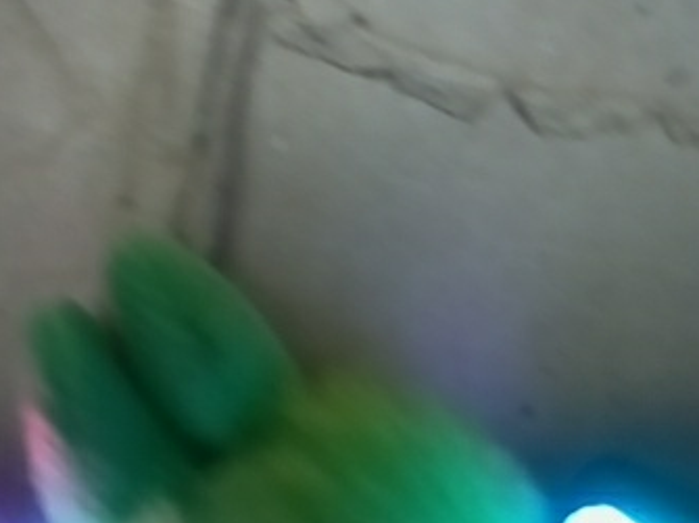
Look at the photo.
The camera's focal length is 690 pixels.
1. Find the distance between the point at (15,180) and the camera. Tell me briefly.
In this image, the depth of the point at (15,180) is roughly 3 in.
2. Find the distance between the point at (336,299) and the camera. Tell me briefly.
In this image, the depth of the point at (336,299) is roughly 3 in.
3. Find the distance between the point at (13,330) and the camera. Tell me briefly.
In this image, the depth of the point at (13,330) is roughly 3 in.
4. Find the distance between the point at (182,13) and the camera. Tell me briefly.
In this image, the depth of the point at (182,13) is roughly 3 in.
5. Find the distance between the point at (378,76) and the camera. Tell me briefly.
In this image, the depth of the point at (378,76) is roughly 3 in.
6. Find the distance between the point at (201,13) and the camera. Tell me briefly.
In this image, the depth of the point at (201,13) is roughly 3 in.
